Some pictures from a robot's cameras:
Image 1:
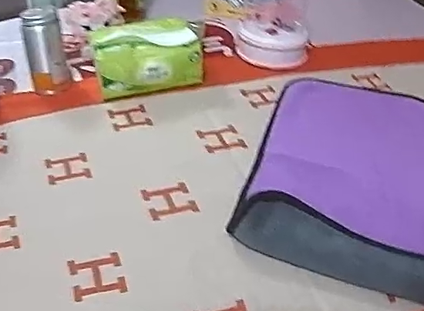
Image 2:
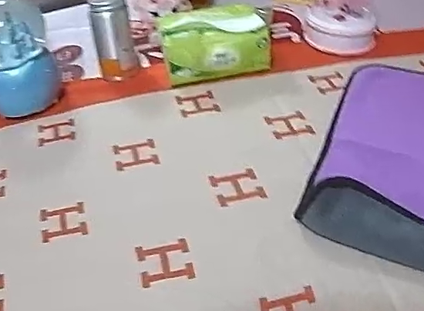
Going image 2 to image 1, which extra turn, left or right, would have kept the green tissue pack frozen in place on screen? Left
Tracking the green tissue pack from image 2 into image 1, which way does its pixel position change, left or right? Left
